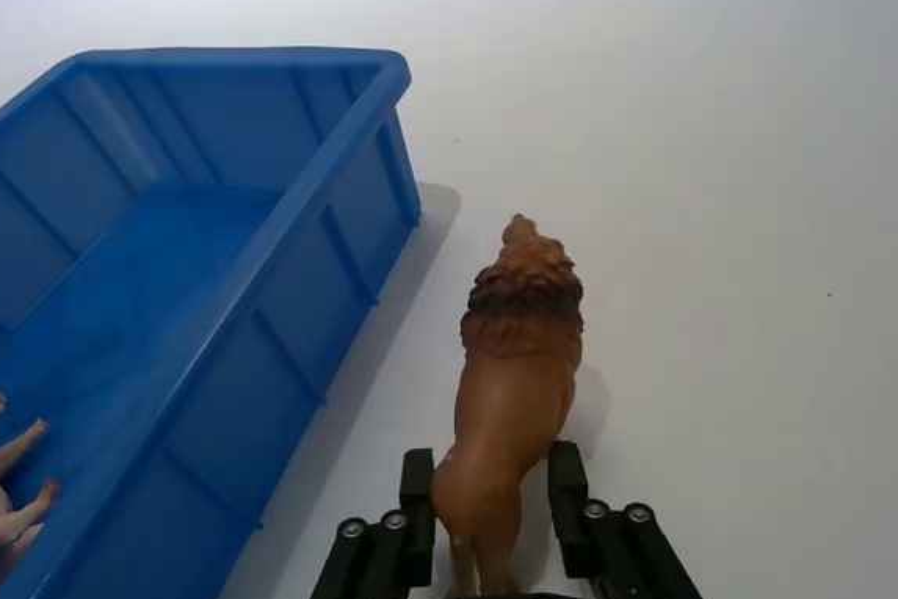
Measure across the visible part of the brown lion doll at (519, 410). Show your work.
True size ~ 3.0 cm
Edges: (456, 400), (566, 419)
Apparent size = sqrt((566 - 456)**2 + (419 - 400)**2) = 112 px
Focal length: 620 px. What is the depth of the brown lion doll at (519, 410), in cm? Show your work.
Distance = focal length * true size / apparent size = 620 * 3.0 / 112 = 16.6 cm
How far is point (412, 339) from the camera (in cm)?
24.0
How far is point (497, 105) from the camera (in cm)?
33.3
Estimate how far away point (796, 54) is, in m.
0.316
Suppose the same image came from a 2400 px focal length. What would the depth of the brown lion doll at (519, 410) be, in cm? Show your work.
Distance = focal length * true size / apparent size = 2400 * 3.0 / 112 = 64.3 cm
